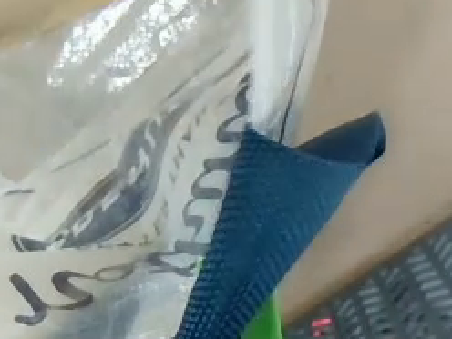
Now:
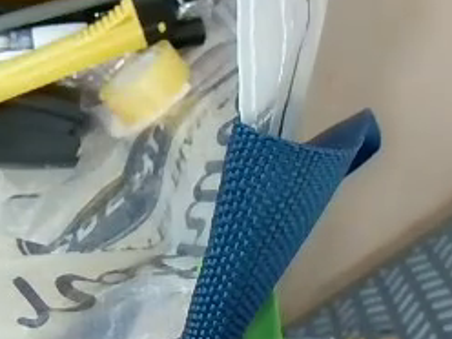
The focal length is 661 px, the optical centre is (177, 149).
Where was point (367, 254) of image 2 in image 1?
[367, 254]
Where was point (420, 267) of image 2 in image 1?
[419, 267]
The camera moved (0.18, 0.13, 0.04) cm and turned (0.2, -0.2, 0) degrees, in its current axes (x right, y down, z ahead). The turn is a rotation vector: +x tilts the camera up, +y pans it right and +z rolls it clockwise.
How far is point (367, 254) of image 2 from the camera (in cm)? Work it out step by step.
Same point in image 1: (367, 254)
Lens distortion: too large to triangulate
Depth by eye ~ 39.0 cm
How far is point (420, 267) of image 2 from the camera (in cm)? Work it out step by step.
Same point in image 1: (419, 267)
Lens distortion: too large to triangulate
Depth by eye ~ 35.1 cm
